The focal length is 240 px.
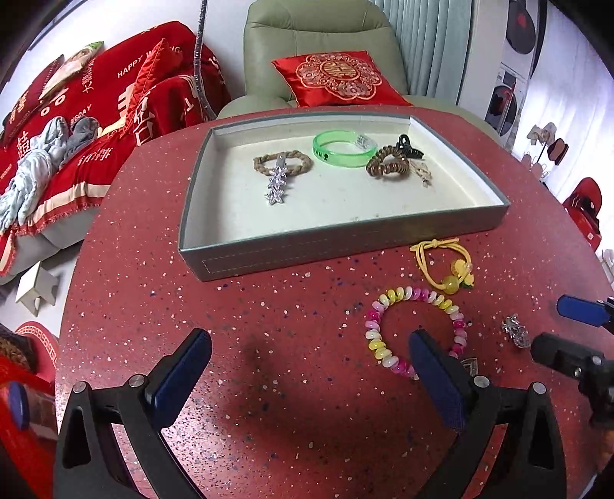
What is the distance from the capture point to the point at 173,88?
1.537ft

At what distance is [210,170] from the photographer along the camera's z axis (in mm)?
229

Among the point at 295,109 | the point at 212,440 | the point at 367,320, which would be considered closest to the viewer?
the point at 212,440

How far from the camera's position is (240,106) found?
557mm

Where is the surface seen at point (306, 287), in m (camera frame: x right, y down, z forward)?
(-0.002, 0.017, 0.159)

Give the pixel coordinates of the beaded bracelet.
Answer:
(373, 325)

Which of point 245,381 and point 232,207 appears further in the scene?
point 232,207

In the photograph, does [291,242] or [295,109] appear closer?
[291,242]

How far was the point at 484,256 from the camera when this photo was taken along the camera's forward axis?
0.175 metres

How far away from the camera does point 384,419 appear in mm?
108

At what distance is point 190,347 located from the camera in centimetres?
8.9

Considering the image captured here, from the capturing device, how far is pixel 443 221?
0.162m

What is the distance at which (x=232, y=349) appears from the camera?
0.133 m

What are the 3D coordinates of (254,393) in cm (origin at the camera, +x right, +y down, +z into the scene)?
(-3.1, 7.4, 11.8)

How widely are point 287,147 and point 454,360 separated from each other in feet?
0.908

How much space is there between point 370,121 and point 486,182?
0.180 meters

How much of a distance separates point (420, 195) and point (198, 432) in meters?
0.268

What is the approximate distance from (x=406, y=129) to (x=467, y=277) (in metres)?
0.262
